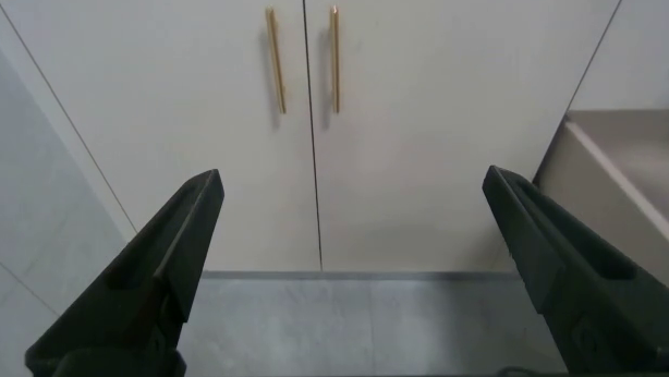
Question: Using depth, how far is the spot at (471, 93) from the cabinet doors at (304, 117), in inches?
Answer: About 10.3in.

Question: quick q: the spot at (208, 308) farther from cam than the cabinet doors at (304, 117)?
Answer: Yes

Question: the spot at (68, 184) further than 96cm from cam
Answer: No

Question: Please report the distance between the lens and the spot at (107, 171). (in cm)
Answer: It's roughly 66.2cm from the lens.

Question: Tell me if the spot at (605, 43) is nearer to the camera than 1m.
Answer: Yes

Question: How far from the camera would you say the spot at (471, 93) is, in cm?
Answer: Maybe 55.1cm.

